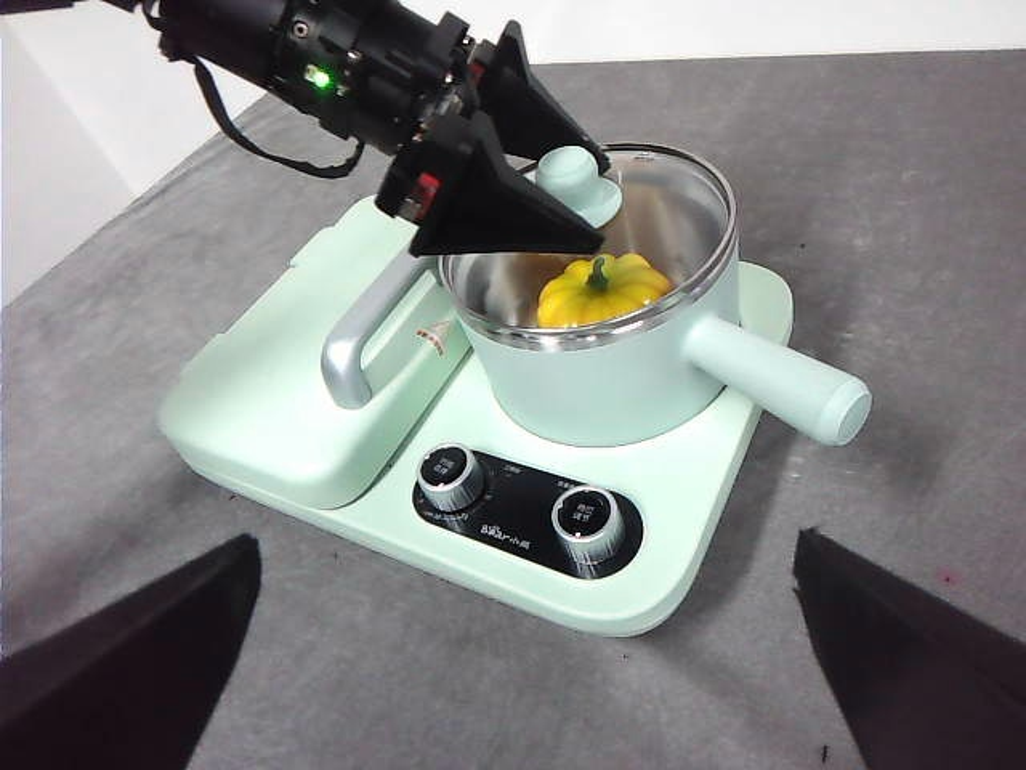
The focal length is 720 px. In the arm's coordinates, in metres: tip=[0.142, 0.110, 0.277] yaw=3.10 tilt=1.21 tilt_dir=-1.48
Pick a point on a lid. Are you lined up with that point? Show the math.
Lid: pixel (650, 183)
Spot straight below the gripper: below the picture
Offset right in the picture ≈ 0.035 m
Offset up in the picture ≈ 0.300 m
Picture right, in the arm's axes = (cos(yaw), sin(yaw)) = (cos(3.10), sin(3.10)) = (-0.999, 0.042)
Picture up, in the arm's axes = (-sin(yaw), cos(yaw)) = (-0.042, -0.999)
Move = offset right * picture right + offset up * picture up = 0.035 * (-0.999, 0.042) + 0.300 * (-0.042, -0.999) = (-0.048, -0.298) m
Goal = tip + move = (0.142, 0.110) + (-0.048, -0.298) = (0.094, -0.188) m
Length of the move = sqrt((-0.048)^2 + (-0.298)^2) = 0.302 m
Lined up (within 0.02 m)? 0.302 >= 0.02, so no
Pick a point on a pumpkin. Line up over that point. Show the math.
Pumpkin: pixel (605, 289)
Spot straight below the gripper: below the picture
Offset right in the picture ≈ -0.002 m
Offset up in the picture ≈ 0.259 m
Picture right, in the arm's axes = (cos(yaw), sin(yaw)) = (cos(3.10), sin(3.10)) = (-0.999, 0.042)
Picture up, in the arm's axes = (-sin(yaw), cos(yaw)) = (-0.042, -0.999)
Move = offset right * picture right + offset up * picture up = -0.002 * (-0.999, 0.042) + 0.259 * (-0.042, -0.999) = (-0.009, -0.259) m
Goal = tip + move = (0.142, 0.110) + (-0.009, -0.259) = (0.133, -0.149) m
Length of the move = sqrt((-0.009)^2 + (-0.259)^2) = 0.259 m
Lined up already (within 0.02 m)? 0.259 >= 0.02, so no
